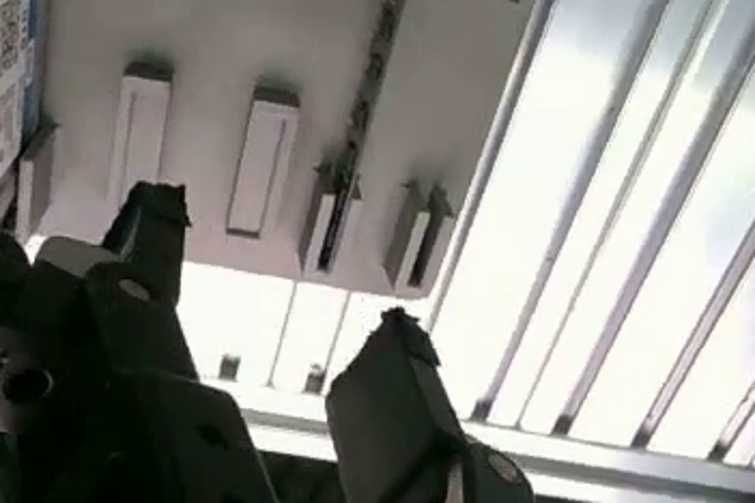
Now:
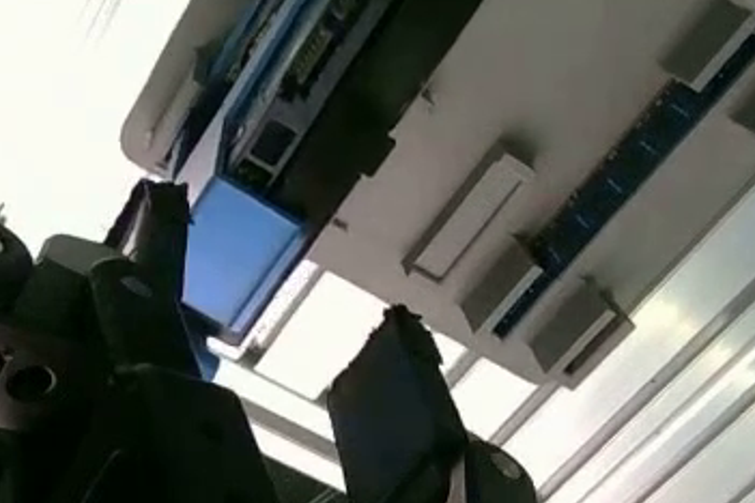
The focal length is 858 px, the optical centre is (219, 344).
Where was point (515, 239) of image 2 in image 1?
[318, 174]
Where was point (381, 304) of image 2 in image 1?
[235, 272]
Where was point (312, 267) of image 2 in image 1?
hidden
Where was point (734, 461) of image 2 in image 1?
[673, 311]
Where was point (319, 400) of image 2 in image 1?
[226, 377]
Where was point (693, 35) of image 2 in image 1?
out of view
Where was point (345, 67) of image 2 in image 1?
out of view
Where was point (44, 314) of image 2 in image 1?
on the gripper
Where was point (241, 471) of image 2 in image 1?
on the gripper
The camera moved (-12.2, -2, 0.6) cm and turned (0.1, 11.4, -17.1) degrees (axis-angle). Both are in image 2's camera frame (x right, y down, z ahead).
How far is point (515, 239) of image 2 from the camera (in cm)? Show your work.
Match in image 1: (318, 174)
Lens distortion: small
Without the rotation = (318, 174) rotated by (-0.1, -11.4, 17.1) degrees = (194, 188)
Parallax in x = 194 − 515 = -321 px
Pixels from centre = 194 − 219 = -25 px
Depth = (focal length × move right − pixels from centre × move ahead) / parallax = (858 × (-12.2) − (-25) × 0.6) / (-321) = (-10467.6 − (-15)) / (-321) = -10452.6 / (-321) = 32.6 cm
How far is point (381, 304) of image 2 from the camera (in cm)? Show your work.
Match in image 1: (235, 272)
Lens distortion: small
Without the rotation = (235, 272) rotated by (-0.1, -11.4, 17.1) degrees = (86, 255)
Parallax in x = 86 − 381 = -295 px
Pixels from centre = 86 − 219 = -133 px
Depth = (focal length × move right − pixels from centre × move ahead) / parallax = (858 × (-12.2) − (-133) × 0.6) / (-295) = (-10467.6 − (-79.8)) / (-295) = -10387.8 / (-295) = 35.2 cm
